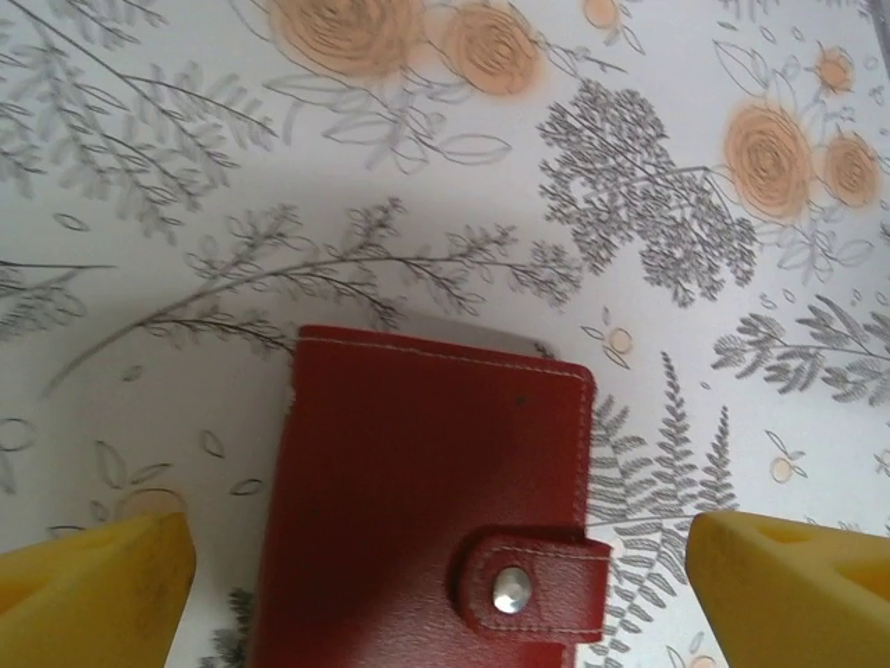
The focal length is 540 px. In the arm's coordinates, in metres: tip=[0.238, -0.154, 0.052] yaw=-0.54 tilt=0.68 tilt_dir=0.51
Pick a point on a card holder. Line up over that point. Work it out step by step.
Card holder: at (430, 501)
Spot straight below the gripper: (419, 510)
Gap right in the image ≈ 0.003 m
Gap up in the image ≈ 0.002 m
Image right, in the arm's axes = (cos(yaw), sin(yaw)) = (cos(-0.54), sin(-0.54)) = (0.858, -0.514)
Image up, in the arm's axes = (-sin(yaw), cos(yaw)) = (0.514, 0.858)
Move = gap right × image right + gap up × image up = 0.003 × (0.858, -0.514) + 0.002 × (0.514, 0.858) = (0.004, 0.000) m
Target = tip + move = (0.238, -0.154) + (0.004, 0.000) = (0.242, -0.154) m
Length of the move = √(0.004² + 0.000²) = 0.004 m
Already lined up (within 0.02 m)? 0.004 < 0.02, so yes
